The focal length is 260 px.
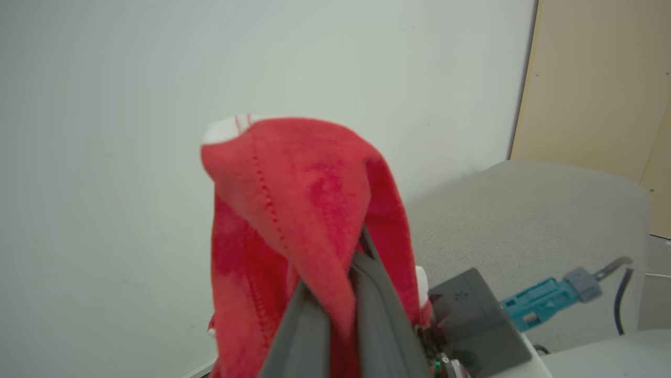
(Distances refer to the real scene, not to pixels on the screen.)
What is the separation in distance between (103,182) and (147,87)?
18.0 cm

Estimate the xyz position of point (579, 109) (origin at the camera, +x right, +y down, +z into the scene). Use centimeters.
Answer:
(98.3, -36.7, 99.1)

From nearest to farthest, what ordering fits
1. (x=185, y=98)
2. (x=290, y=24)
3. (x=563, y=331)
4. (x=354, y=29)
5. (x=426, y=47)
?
(x=563, y=331) → (x=185, y=98) → (x=290, y=24) → (x=354, y=29) → (x=426, y=47)

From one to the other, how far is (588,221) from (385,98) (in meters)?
0.623

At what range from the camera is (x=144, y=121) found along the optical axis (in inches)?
17.36

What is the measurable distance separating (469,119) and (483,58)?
0.806 ft

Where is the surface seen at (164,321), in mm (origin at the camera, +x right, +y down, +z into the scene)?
(-376, 264, 544)

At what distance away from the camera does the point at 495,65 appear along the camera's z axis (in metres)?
1.101

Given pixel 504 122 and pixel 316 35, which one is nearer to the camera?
pixel 316 35

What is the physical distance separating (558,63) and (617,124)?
337 millimetres

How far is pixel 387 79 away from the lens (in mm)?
758

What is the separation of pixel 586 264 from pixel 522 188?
0.390m

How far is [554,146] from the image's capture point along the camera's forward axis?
1.093 metres

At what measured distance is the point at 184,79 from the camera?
1.514 ft

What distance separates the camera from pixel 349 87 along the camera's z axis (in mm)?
688

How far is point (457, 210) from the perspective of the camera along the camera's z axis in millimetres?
737

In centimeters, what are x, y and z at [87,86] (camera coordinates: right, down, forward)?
(-39.4, -18.0, 38.2)

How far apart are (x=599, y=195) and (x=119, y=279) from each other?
1222mm

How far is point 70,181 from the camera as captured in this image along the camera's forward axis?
397 millimetres

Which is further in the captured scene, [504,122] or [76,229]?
[504,122]

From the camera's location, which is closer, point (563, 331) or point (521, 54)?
point (563, 331)

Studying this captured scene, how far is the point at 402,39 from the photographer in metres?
0.750

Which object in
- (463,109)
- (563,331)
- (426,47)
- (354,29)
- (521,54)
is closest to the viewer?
(563,331)
